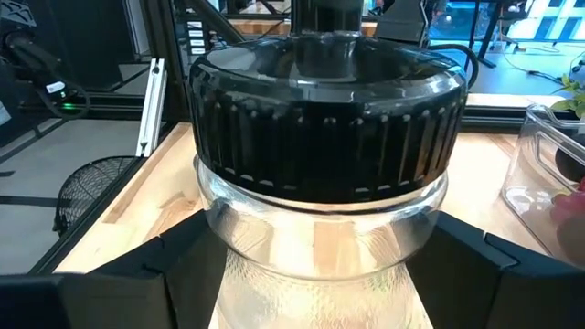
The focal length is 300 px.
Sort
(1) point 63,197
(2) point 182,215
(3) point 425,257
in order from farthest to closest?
1. (1) point 63,197
2. (2) point 182,215
3. (3) point 425,257

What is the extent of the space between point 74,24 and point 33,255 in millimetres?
2065

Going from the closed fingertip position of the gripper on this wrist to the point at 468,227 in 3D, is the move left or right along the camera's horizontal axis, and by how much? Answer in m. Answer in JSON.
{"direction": "right", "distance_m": 0.037}

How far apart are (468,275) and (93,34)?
3.49m

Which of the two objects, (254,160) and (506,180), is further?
(506,180)

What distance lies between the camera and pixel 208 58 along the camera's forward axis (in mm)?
64

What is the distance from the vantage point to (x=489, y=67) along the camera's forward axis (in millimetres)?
3633

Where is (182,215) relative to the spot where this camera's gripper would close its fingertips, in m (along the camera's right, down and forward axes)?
(-0.128, 0.039, 0.211)

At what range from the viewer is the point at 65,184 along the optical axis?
91.0cm

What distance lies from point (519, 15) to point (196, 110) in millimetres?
5206

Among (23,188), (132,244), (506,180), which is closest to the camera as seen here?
(132,244)

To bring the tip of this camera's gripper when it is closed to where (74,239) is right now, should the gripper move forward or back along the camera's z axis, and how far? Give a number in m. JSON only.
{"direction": "forward", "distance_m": 0.178}

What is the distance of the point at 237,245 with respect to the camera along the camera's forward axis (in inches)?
2.78

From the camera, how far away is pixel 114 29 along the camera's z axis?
3.08 m

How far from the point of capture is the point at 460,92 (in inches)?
2.24

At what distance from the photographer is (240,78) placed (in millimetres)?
54

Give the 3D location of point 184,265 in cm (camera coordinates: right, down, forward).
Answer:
(-2.4, 2.3, 6.6)

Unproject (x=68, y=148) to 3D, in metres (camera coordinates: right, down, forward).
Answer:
(-1.568, -0.096, 2.069)

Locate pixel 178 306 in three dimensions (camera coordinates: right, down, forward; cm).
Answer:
(-2.4, 3.1, 6.4)

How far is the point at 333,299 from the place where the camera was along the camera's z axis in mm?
72

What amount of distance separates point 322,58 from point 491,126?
537 millimetres

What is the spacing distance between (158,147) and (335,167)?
0.43m

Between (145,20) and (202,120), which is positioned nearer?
(202,120)

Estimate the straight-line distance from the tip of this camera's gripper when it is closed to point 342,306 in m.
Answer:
0.04

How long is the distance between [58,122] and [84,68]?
566 millimetres

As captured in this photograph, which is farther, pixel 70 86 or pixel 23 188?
pixel 23 188

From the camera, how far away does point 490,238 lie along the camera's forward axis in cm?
7.2
